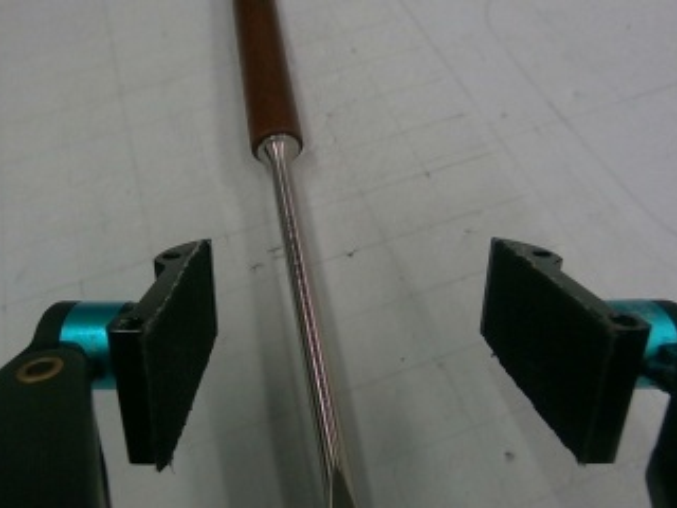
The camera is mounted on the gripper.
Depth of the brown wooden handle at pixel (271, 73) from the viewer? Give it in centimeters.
15.7 cm

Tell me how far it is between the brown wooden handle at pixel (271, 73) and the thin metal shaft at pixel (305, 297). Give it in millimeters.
80 mm

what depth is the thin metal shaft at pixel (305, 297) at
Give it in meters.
0.135 m

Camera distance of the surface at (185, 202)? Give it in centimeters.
15.3 cm

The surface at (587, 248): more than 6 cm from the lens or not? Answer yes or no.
yes

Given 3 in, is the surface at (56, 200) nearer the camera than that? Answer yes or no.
no

